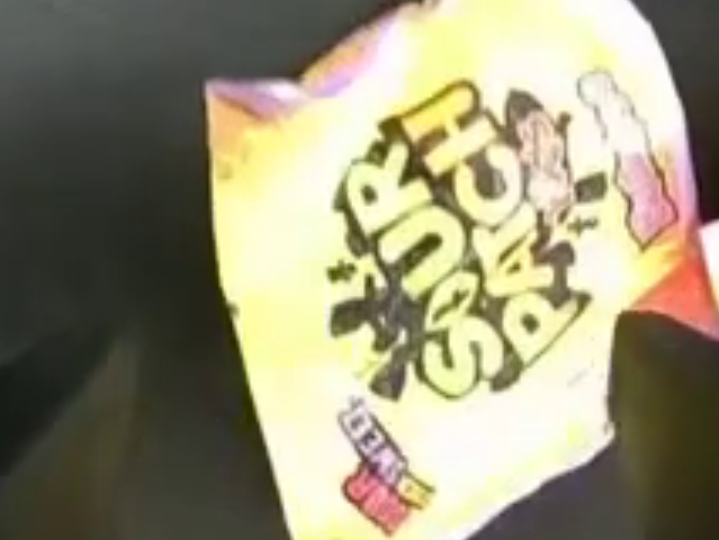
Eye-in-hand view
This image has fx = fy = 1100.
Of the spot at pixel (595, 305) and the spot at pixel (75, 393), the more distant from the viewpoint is the spot at pixel (595, 305).
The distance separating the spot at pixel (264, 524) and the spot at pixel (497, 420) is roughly 0.039 metres.
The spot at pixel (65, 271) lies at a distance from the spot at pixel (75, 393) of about 0.067 metres.
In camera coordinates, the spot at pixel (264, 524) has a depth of 0.158 metres.
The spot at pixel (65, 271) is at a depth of 0.146 metres.
